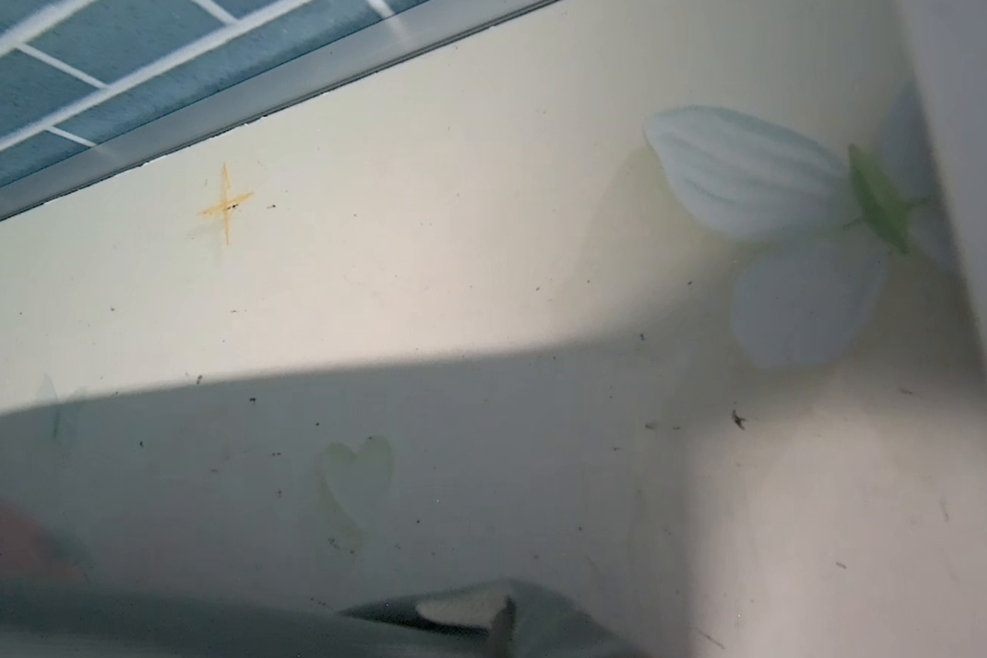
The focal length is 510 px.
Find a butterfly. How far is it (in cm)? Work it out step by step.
Location: (758, 181)
Endpoints: (785, 128), (837, 356)
Size in the image = sqrt((837 - 785)^2 + (356 - 128)^2) = 234 px
Physical size ≈ 6.4 cm
Depth = focal length * physical size / size in the image = 510 * 6.4 / 234 = 13.9 cm
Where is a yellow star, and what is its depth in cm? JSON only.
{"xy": [230, 203], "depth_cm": 23.1}
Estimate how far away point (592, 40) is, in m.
0.17
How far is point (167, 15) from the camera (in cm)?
22.2
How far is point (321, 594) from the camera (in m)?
0.19
